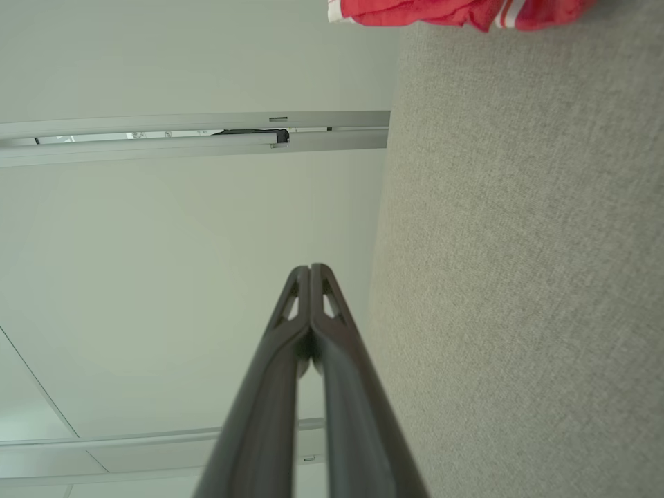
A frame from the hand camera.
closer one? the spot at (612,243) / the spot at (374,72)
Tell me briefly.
Should be the spot at (612,243).
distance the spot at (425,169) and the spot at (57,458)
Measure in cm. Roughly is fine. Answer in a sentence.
I'd say 147 cm.
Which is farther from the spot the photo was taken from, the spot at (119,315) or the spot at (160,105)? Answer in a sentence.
I'd go with the spot at (119,315).
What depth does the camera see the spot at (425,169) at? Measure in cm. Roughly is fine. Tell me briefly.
Roughly 30 cm from the viewpoint.
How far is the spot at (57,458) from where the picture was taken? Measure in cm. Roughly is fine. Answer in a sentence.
I'd estimate 103 cm.
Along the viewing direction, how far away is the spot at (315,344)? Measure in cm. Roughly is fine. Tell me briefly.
Roughly 8 cm.
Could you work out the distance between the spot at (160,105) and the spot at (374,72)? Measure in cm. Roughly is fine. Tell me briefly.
Around 41 cm, point to point.
